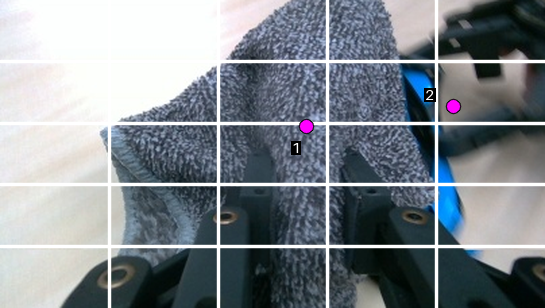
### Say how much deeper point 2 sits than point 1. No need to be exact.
Approximately 0.16 m.

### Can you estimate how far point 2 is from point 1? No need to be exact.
Approximately 0.21 m.

